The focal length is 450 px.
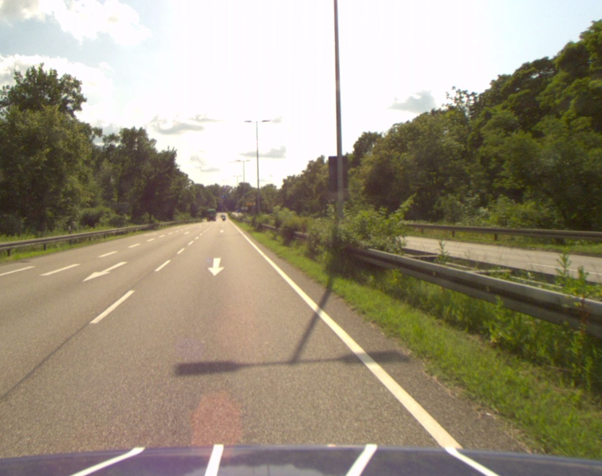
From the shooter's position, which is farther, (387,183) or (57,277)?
(387,183)

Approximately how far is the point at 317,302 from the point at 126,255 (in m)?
14.3

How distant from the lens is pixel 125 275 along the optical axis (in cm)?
1289

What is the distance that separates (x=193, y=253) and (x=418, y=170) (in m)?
34.4

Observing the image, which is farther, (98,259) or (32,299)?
(98,259)

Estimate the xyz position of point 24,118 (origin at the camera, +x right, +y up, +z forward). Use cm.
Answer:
(-1915, 820, 2792)

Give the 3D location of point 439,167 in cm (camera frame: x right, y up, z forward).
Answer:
(1396, 753, 5103)

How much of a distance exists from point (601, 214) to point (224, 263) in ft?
56.2

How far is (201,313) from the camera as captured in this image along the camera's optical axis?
7622 mm

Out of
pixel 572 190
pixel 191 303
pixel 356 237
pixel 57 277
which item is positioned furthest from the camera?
pixel 572 190

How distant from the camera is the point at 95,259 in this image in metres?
18.0

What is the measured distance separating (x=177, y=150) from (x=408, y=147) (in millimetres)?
30442

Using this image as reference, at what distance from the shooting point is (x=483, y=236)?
26831 millimetres

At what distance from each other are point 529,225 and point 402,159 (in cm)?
2215

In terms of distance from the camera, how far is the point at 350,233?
10443 mm

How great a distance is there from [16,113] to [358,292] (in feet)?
93.4

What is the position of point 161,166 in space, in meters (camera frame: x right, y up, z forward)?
(-20.34, 10.14, 61.73)

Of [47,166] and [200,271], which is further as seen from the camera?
[47,166]

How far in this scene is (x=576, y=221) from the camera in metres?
26.0

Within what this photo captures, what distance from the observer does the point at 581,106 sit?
123ft

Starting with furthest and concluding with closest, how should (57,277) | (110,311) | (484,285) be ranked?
1. (57,277)
2. (110,311)
3. (484,285)

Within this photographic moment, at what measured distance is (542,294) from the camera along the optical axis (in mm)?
5540

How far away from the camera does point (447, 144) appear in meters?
49.6
